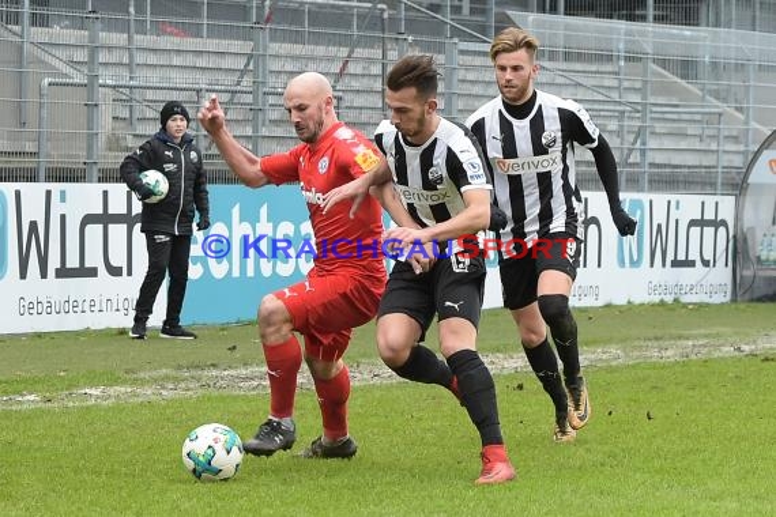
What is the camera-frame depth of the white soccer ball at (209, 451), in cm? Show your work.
Edges: (181, 451), (244, 451)
True size parallel to the image plane ≈ 29.9 cm
Size in the image = 244 − 181 = 63 px
Focal length ≈ 3100 px
Depth = focal length × true size / size in the image = 3100 × 29.9 / 63 = 1471.3 cm
